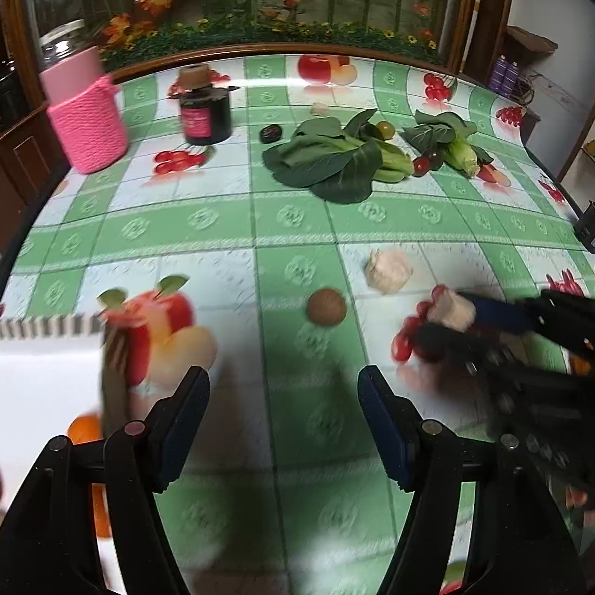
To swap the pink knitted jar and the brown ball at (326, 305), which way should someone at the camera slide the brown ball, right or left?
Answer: left
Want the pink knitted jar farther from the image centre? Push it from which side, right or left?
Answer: right
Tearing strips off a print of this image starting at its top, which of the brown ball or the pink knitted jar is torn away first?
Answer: the pink knitted jar
